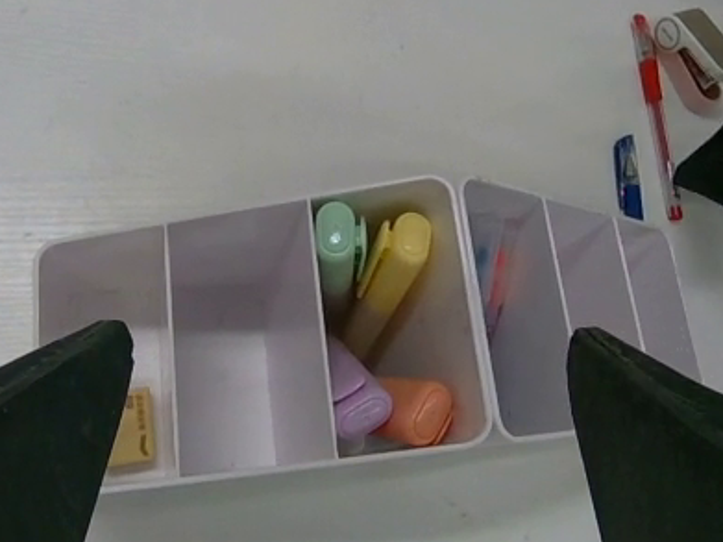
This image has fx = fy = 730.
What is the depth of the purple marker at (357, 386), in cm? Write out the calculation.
Actual size ≈ 1.7 cm
Opposite edges: (331, 389), (380, 384)
Size in pixels = √((380 − 331)² + (389 − 384)²) = 49 px
Depth = focal length × actual size ÷ size in pixels = 730 × 1.7 ÷ 49 = 25.3 cm
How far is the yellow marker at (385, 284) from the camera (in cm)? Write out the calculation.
Actual size ≈ 1.8 cm
Opposite edges: (363, 273), (404, 294)
Size in pixels = √((404 − 363)² + (294 − 273)²) = 46 px
Depth = focal length × actual size ÷ size in pixels = 730 × 1.8 ÷ 46 = 28.6 cm
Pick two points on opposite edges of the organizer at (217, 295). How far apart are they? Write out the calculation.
Actual size ≈ 9.5 cm
Opposite edges: (343, 193), (382, 457)
Size in pixels = √((382 − 343)² + (457 − 193)²) = 267 px
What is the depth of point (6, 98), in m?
0.354
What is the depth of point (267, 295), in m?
0.342
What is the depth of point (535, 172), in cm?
43.4
